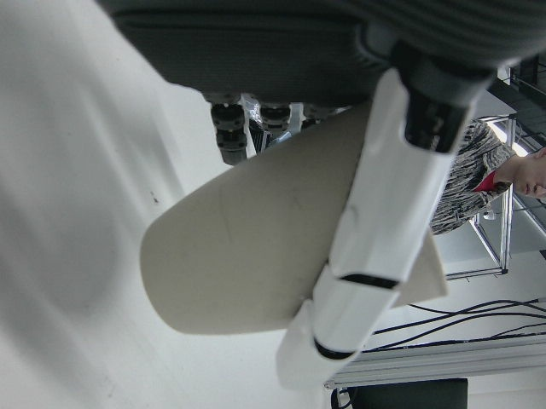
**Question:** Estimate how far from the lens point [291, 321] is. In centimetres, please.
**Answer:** around 13.3cm

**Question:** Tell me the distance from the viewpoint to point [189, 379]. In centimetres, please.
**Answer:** around 28.5cm

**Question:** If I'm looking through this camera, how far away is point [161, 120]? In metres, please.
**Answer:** around 0.310m

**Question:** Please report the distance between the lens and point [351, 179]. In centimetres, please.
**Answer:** around 11.4cm

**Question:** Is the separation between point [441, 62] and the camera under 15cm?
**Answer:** yes

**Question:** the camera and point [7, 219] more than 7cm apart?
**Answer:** yes

